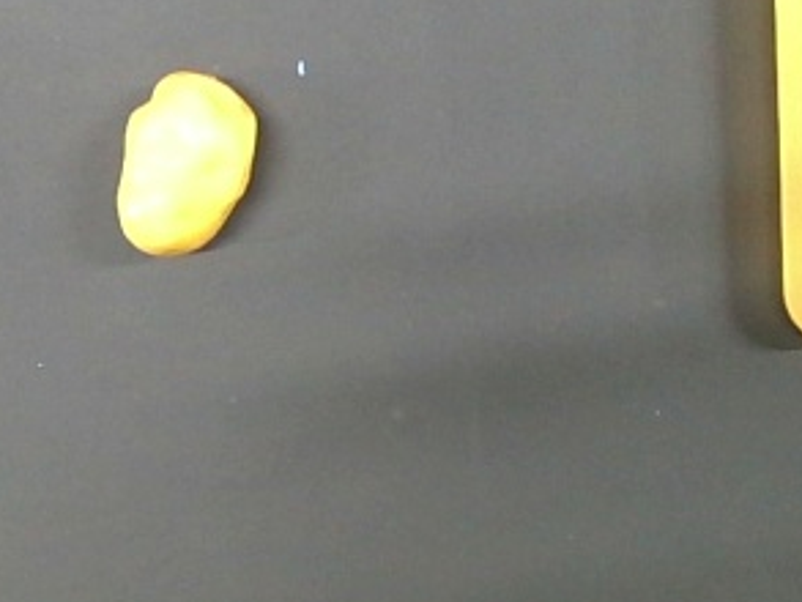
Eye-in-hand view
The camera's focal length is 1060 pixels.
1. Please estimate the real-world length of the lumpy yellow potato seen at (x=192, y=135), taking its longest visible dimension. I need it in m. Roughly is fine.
0.09
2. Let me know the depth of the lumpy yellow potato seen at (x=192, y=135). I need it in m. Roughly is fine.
0.52
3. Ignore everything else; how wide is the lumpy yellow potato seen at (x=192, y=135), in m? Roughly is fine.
0.06
